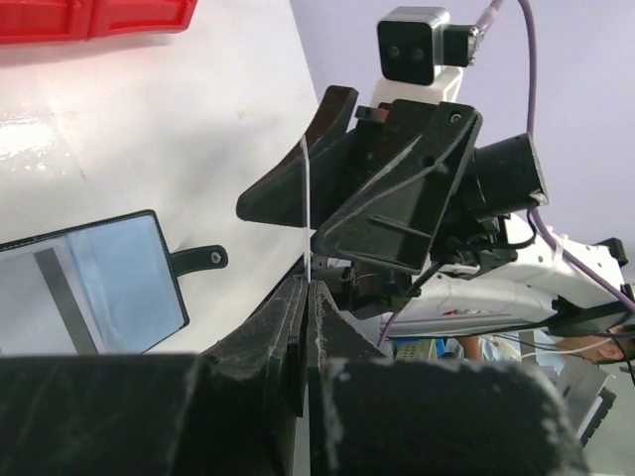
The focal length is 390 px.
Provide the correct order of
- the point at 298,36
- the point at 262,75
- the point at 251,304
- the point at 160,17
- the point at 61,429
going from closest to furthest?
the point at 61,429
the point at 160,17
the point at 251,304
the point at 262,75
the point at 298,36

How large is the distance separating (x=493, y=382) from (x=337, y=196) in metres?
0.24

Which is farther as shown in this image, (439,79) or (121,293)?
(121,293)

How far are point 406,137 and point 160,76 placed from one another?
244mm

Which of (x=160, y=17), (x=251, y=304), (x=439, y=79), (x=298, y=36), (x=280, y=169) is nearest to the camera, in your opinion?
(x=280, y=169)

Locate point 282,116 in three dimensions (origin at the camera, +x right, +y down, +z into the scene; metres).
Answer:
(-0.058, -0.184, 0.568)

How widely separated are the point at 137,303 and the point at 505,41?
662 millimetres

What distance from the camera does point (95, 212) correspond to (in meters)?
0.27

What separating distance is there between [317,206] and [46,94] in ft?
0.64

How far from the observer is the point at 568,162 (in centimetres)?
66.4

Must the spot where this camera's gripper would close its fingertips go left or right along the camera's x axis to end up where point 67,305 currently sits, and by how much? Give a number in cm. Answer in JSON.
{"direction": "left", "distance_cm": 15.4}

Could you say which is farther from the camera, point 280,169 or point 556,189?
point 556,189

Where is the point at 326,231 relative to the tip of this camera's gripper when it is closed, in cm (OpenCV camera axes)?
(0.7, -2.1, 2.9)

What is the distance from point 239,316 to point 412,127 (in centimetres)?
26.8

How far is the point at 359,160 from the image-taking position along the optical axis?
262mm

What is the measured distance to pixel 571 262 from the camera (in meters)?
0.40

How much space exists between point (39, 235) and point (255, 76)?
0.36 metres

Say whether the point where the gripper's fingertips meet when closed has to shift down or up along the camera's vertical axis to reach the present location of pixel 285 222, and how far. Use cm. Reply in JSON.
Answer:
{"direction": "up", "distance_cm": 2.8}

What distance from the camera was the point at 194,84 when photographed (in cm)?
39.7

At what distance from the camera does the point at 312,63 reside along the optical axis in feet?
2.35

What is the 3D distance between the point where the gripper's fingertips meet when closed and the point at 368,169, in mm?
129

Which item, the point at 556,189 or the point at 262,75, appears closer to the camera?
the point at 262,75

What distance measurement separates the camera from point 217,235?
395mm

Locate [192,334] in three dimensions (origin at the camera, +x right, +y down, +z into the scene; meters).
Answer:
(-0.115, 0.083, 0.344)

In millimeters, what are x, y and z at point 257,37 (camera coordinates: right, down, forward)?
(-90, -285, 538)

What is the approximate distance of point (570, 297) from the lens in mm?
440

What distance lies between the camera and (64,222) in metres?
0.25
